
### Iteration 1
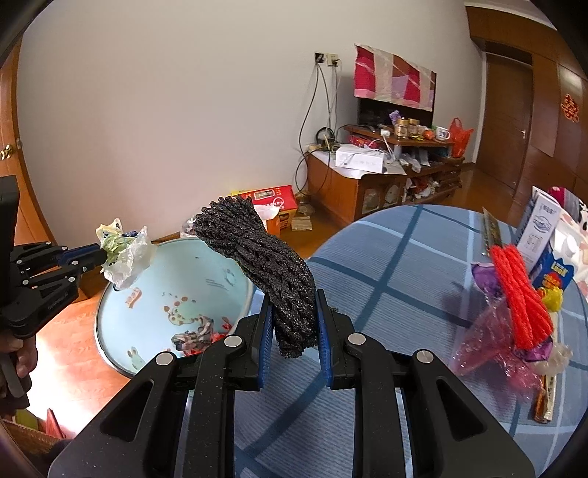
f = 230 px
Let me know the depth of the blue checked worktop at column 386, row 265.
9.9 in

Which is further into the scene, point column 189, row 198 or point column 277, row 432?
point column 189, row 198

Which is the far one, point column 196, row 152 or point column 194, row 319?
point column 196, row 152


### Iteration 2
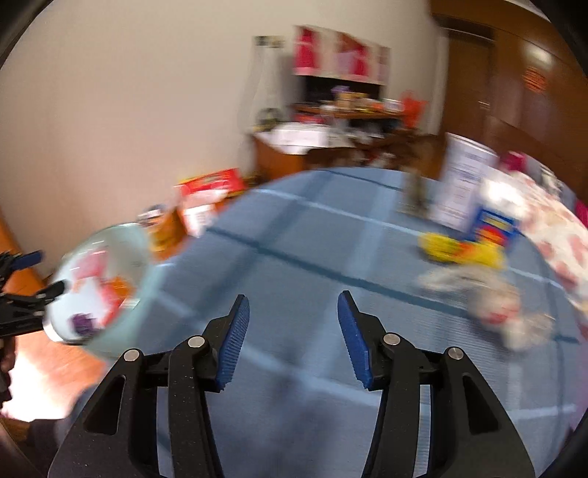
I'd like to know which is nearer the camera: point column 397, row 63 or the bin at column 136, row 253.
the bin at column 136, row 253

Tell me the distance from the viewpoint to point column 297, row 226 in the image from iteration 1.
54.4 in

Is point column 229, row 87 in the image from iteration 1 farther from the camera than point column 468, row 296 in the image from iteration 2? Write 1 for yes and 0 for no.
1

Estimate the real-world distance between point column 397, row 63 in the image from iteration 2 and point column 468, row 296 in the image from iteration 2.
105.8 in

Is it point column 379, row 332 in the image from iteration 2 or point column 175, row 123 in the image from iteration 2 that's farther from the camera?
point column 175, row 123 in the image from iteration 2

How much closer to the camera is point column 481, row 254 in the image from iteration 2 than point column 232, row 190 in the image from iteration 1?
44.9 in

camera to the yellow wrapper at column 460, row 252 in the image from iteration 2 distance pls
8.3 in

